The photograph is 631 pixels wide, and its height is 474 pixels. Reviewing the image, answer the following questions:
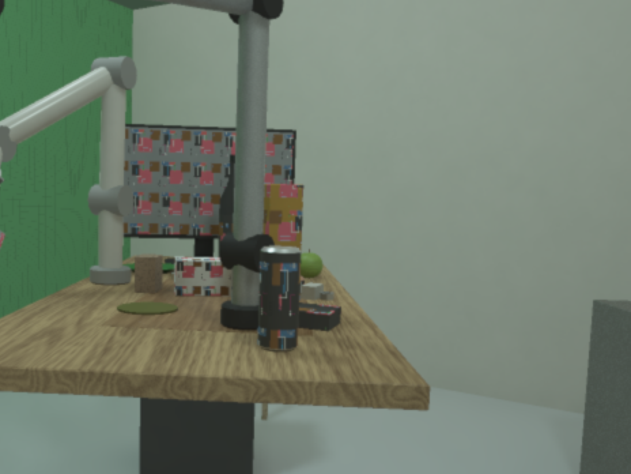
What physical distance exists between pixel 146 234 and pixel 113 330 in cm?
86.0

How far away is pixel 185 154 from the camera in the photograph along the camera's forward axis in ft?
5.681

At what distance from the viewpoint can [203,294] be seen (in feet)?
4.035

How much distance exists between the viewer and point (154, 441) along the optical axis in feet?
7.869

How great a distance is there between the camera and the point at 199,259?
1.244 metres

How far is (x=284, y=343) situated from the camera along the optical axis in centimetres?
81.6

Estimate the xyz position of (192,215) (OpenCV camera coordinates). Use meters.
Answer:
(-0.344, -0.059, 1.748)

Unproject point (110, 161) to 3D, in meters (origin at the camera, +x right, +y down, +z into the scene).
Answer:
(-0.436, -0.162, 1.314)

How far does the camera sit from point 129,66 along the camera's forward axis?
1.325m

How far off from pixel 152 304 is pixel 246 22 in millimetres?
497

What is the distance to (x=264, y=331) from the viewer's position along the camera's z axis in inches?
32.24

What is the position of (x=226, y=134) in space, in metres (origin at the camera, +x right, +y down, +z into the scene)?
(-0.248, -0.286, 1.757)

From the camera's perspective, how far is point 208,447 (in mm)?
2418

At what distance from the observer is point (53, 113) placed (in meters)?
1.213

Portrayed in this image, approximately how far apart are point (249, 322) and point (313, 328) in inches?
3.97
